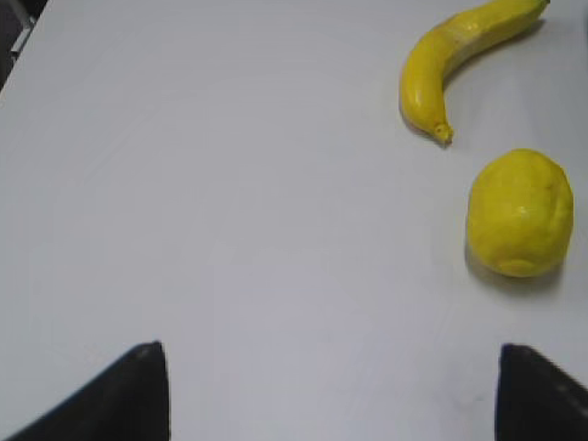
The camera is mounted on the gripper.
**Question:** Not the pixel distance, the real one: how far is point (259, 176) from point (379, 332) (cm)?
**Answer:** Approx. 16.9 cm.

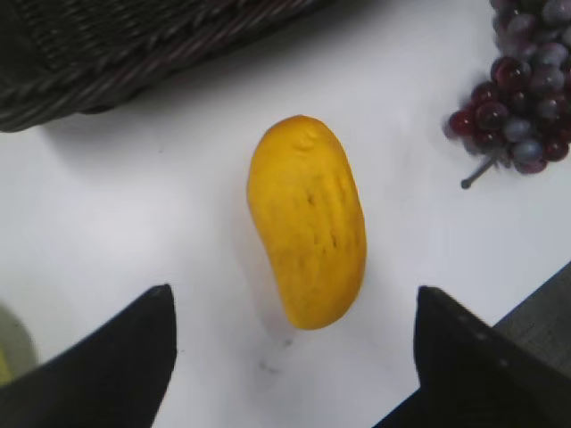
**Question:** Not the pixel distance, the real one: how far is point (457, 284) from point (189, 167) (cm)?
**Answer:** Approx. 19.8 cm.

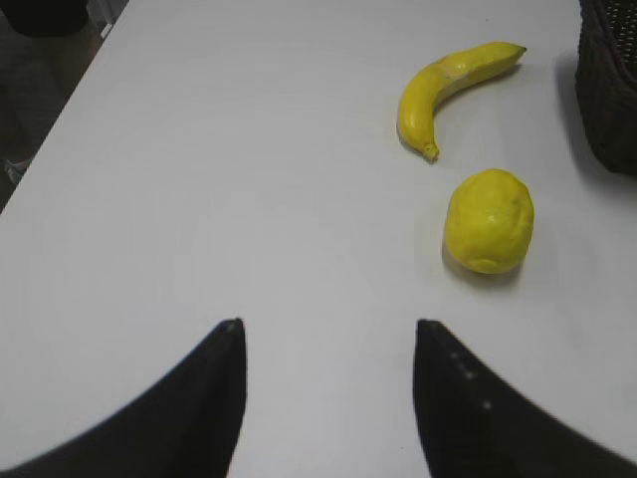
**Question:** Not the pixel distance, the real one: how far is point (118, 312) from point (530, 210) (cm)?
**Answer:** Approx. 33.6 cm.

